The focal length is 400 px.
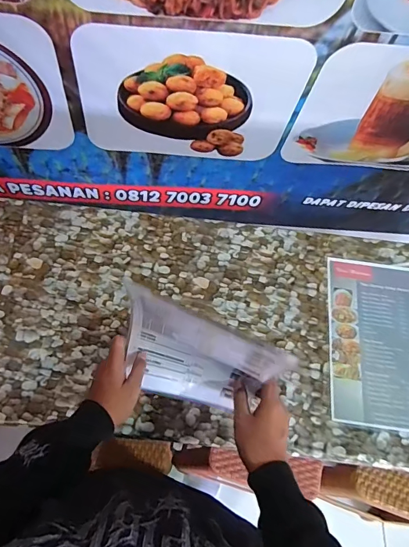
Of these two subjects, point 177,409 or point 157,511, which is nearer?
point 157,511

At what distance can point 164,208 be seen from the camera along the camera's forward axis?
4.945ft

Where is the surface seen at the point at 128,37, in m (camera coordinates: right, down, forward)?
(-0.171, -0.524, 0.855)

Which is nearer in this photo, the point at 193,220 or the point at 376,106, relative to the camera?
the point at 193,220

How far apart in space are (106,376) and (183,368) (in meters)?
0.129

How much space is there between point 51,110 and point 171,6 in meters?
0.456

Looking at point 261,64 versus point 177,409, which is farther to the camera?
point 261,64

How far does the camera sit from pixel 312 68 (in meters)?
0.943

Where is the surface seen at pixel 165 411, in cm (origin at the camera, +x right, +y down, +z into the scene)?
(-7.4, 25.0, 72.9)

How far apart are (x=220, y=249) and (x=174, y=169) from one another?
0.547 metres

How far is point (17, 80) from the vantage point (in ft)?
3.134

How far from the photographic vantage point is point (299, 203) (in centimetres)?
151.3

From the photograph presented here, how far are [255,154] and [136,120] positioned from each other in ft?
1.244

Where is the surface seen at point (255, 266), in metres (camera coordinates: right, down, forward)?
(0.104, -0.016, 0.855)

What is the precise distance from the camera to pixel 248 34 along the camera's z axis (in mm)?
857

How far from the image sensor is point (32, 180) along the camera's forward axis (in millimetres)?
1346

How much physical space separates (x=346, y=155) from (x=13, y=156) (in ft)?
3.397

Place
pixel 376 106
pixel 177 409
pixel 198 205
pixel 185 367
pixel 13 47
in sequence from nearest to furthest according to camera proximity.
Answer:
pixel 185 367 < pixel 177 409 < pixel 13 47 < pixel 376 106 < pixel 198 205

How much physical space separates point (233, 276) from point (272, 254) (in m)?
0.101

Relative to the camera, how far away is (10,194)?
139.4 centimetres

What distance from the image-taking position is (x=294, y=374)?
2.587 ft

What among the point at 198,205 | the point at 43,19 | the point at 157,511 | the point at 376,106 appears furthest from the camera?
the point at 198,205

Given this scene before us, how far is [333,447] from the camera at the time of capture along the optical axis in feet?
2.475
